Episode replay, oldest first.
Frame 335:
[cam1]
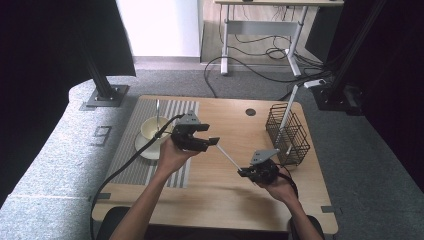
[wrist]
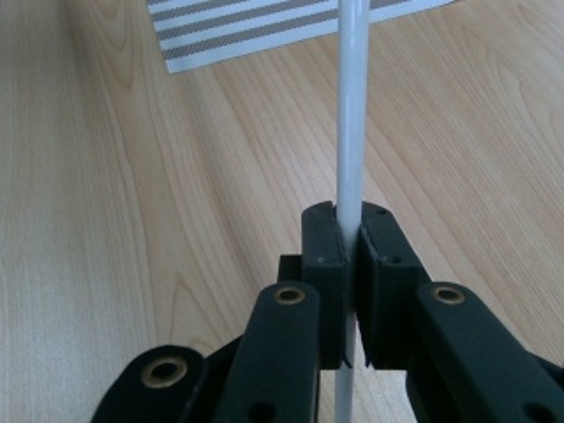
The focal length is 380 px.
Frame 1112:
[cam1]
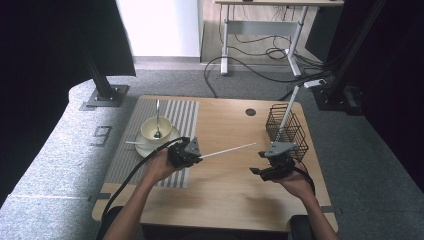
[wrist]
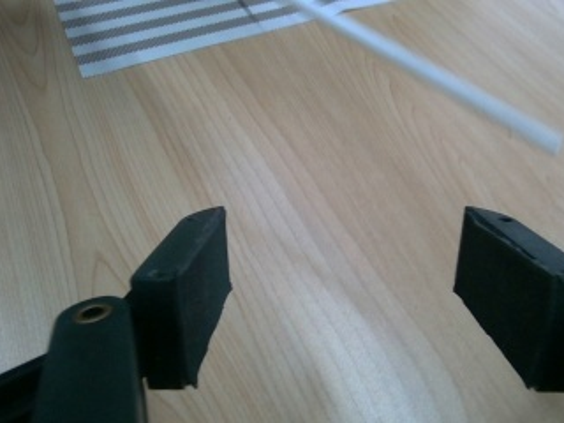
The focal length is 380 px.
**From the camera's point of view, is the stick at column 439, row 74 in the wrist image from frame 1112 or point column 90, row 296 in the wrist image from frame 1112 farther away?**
The stick at column 439, row 74 in the wrist image from frame 1112, I'd say.

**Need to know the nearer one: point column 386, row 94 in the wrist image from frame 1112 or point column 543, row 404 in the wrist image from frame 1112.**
It looks like point column 543, row 404 in the wrist image from frame 1112 is nearer.

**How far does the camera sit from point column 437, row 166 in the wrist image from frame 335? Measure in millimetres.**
Maybe 206 millimeters.

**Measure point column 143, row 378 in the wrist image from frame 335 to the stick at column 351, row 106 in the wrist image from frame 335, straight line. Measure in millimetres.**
roughly 63 millimeters

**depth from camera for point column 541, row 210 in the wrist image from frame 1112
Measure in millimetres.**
240 millimeters.

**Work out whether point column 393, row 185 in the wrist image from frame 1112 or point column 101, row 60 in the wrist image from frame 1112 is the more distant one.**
The more distant is point column 101, row 60 in the wrist image from frame 1112.

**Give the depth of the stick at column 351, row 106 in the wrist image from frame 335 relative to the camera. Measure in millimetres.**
81 millimeters or so.

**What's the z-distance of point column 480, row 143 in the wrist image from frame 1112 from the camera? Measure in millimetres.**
It's roughly 267 millimeters from the lens.

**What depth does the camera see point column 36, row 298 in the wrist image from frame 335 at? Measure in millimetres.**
183 millimeters.

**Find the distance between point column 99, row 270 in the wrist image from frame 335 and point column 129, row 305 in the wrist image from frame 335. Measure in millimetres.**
Roughly 25 millimeters in a straight line.

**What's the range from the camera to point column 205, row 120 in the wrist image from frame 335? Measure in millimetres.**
Approximately 232 millimeters.

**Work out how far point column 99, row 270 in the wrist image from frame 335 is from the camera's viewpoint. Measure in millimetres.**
Point column 99, row 270 in the wrist image from frame 335 sits about 188 millimeters away.

